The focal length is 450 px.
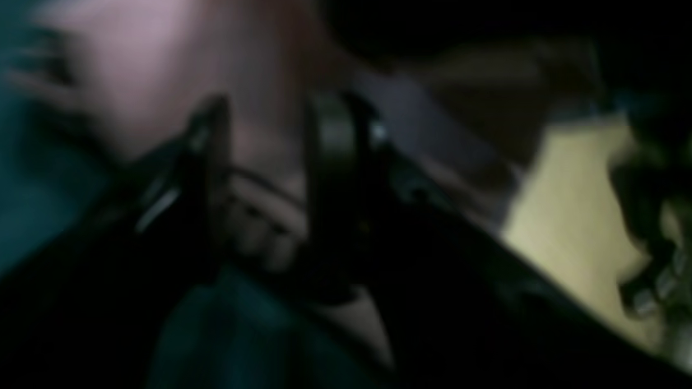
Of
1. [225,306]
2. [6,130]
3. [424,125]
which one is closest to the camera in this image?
[6,130]

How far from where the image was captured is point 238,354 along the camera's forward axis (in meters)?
0.156

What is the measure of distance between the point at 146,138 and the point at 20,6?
55 mm

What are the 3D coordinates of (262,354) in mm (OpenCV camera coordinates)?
(-30, 57, 161)

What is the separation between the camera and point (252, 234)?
0.156m

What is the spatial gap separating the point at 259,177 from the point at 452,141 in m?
0.094

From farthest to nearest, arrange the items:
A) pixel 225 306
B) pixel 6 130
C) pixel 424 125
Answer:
1. pixel 424 125
2. pixel 225 306
3. pixel 6 130

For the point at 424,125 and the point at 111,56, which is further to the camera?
the point at 424,125

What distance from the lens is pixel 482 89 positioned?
8.49 inches

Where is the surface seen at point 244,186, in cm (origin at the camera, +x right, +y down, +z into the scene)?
(-3.6, -0.3, 15.4)

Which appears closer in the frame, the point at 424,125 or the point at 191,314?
the point at 191,314

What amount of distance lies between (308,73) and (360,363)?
0.375 feet

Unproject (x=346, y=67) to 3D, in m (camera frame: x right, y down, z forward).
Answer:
(0.000, -0.050, 0.176)

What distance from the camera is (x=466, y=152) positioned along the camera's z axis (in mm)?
211

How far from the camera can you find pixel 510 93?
8.79 inches

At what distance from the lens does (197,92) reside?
141mm

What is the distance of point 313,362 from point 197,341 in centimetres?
4.5

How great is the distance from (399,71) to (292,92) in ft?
0.175

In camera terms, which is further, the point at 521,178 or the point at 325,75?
the point at 521,178

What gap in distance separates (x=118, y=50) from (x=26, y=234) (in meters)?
0.061

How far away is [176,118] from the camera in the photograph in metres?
0.135

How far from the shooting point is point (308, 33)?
0.545ft

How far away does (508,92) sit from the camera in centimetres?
22.3
